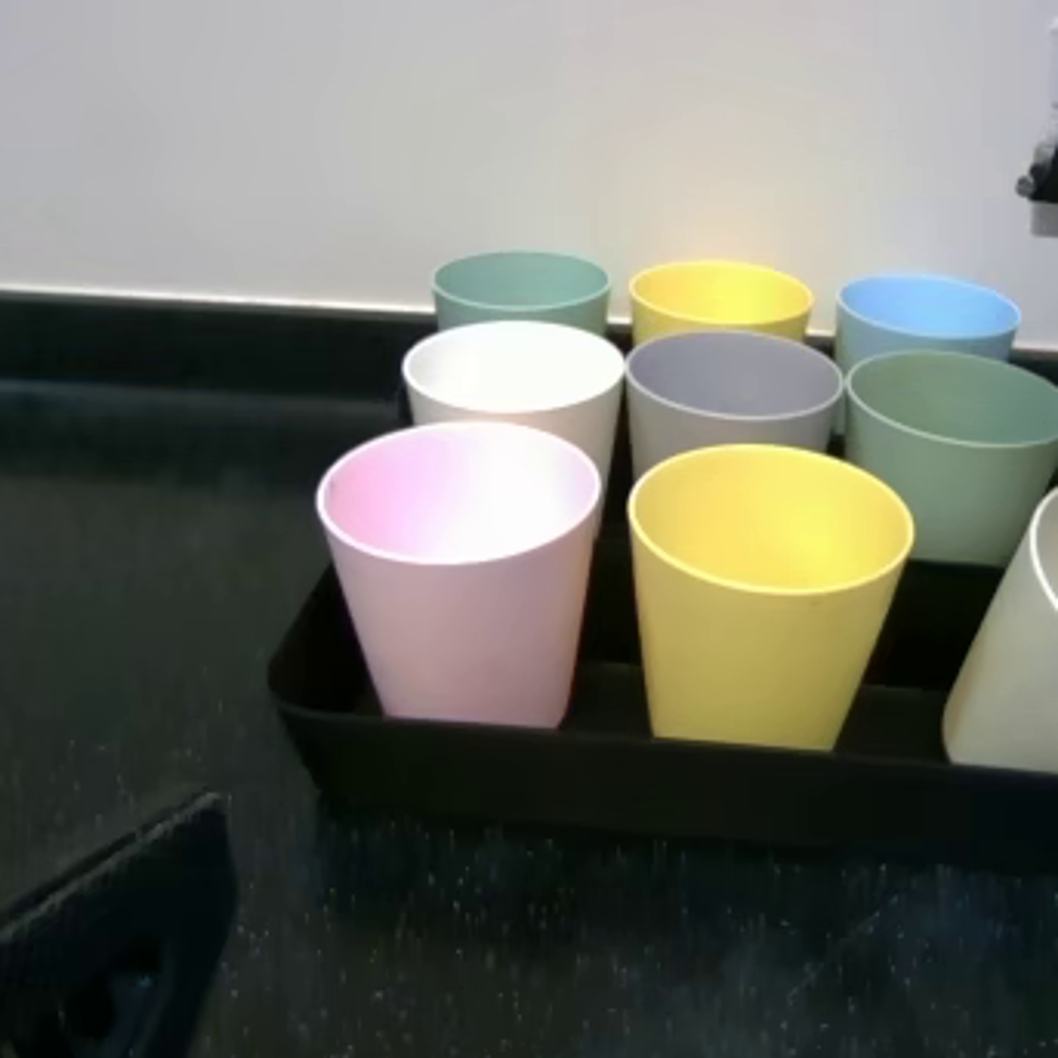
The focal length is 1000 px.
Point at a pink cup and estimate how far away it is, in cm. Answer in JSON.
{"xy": [461, 522], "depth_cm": 29.7}
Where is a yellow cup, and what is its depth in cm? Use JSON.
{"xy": [775, 529], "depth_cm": 30.9}
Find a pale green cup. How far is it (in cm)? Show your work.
Pixel: (1000, 417)
Opposite edges: (847, 448), (1056, 466)
Apparent size = √((1056 − 847)² + (466 − 448)²) = 210 px
True size ≈ 6.9 cm
Distance from the camera = focal length × true size ÷ apparent size = 1000 × 6.9 ÷ 210 = 32.9 cm
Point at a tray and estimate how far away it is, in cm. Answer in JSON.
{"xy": [871, 797], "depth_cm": 26.3}
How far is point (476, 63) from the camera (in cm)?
42.9
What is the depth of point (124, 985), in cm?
8.2
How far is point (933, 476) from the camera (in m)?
0.33
